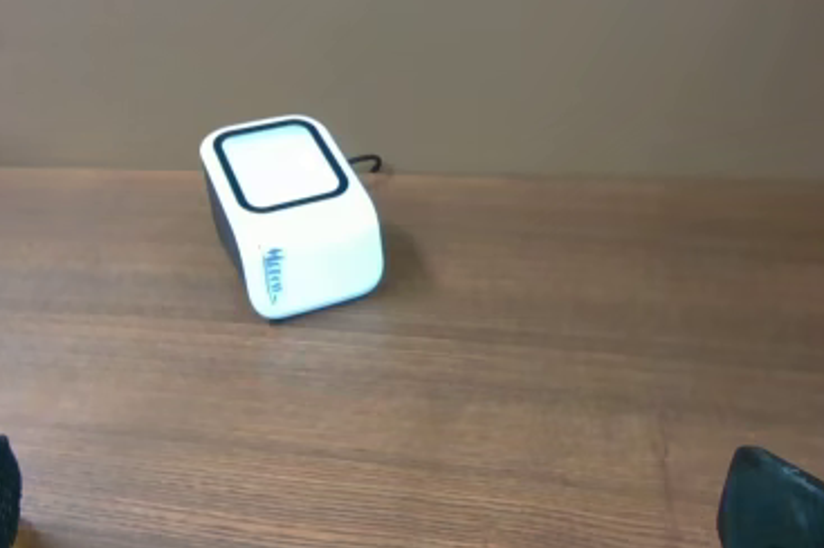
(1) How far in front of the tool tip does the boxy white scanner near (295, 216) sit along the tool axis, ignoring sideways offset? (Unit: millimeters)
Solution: 328 mm.
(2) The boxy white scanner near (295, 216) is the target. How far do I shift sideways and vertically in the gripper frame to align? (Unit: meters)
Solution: Left 0.047 m, then down 0.113 m.
